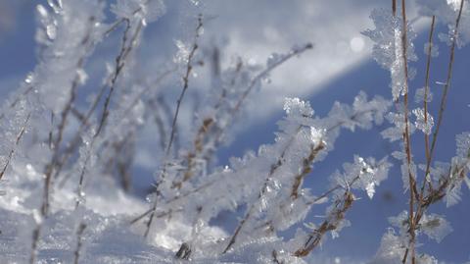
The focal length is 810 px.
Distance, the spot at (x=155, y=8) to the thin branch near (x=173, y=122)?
roughly 6.1 centimeters

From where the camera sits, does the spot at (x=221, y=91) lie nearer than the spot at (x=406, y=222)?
no

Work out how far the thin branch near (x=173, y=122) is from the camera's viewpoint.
roughly 42.5 centimeters

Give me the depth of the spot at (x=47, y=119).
roughly 39.1 centimeters

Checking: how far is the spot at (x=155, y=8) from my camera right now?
roughly 39.9 centimeters

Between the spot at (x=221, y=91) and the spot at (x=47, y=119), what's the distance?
roughly 17.8 centimeters

